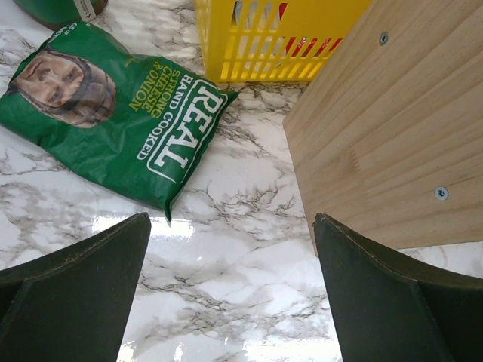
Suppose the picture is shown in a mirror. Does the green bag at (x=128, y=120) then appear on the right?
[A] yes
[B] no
[A] yes
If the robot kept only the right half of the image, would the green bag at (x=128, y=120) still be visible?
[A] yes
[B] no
[B] no
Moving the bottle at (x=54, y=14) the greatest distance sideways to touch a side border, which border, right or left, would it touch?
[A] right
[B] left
[A] right
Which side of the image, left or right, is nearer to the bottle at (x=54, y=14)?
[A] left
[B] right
[A] left
